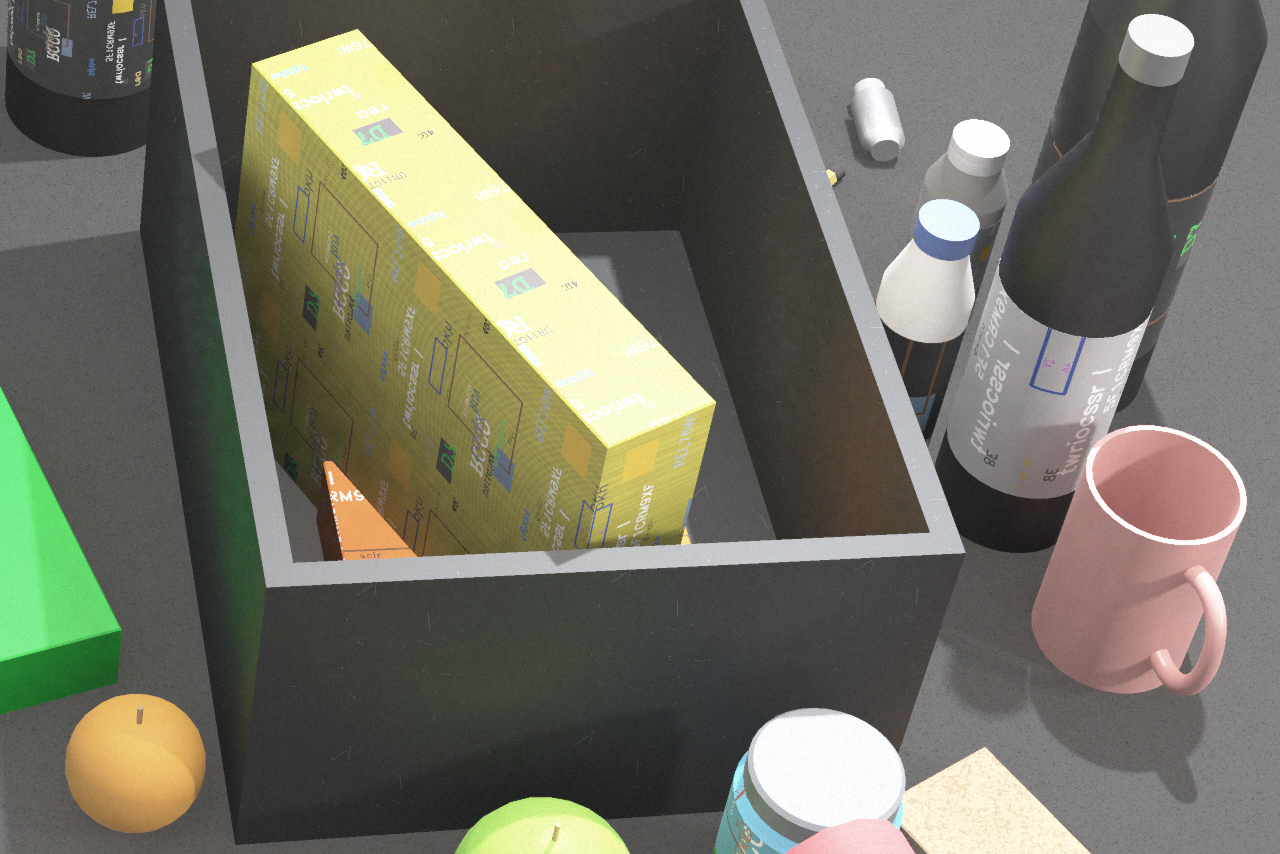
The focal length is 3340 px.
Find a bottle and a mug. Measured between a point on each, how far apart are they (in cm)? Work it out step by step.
Bottle: at (1066, 310), depth: about 155.7 cm
Mug: at (1134, 580), depth: about 156.2 cm
Gap across the image: about 13.0 cm
Depth gap = 156.2 - 155.7 = 0.5 cm
Distance = sqrt(gap across the image^2 + depth gap^2) = sqrt(13.0^2 + 0.5^2) = 13.0 cm
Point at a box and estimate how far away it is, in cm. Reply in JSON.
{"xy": [444, 330], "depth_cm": 145.0}
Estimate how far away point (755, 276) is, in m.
1.666
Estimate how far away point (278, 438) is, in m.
1.620
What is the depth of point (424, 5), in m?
1.651
